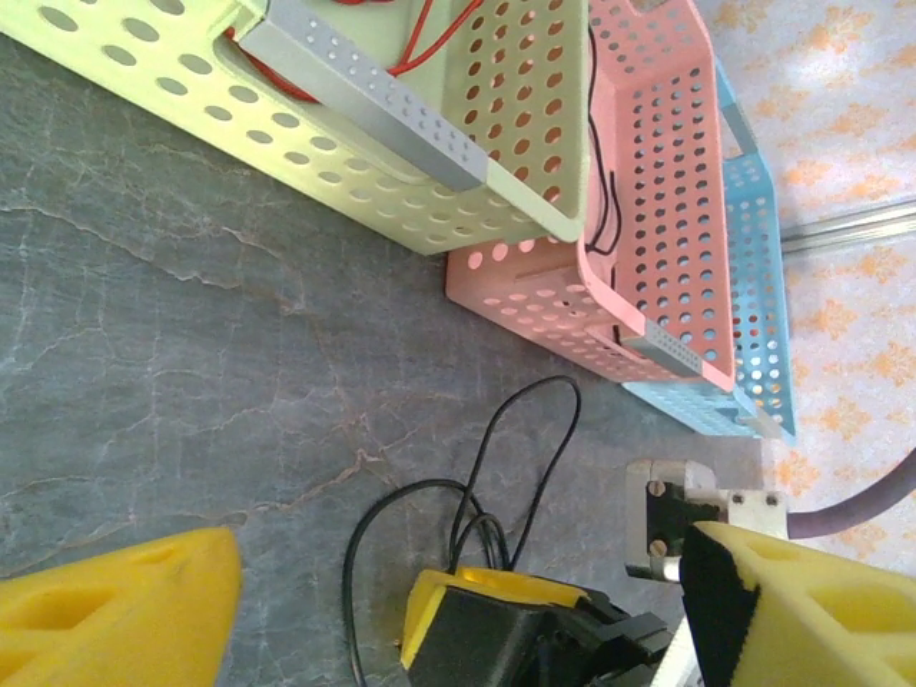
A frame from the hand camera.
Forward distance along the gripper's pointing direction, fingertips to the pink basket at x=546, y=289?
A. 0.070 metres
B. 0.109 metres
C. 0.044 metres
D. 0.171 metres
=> D
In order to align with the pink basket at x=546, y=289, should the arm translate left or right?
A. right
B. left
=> A
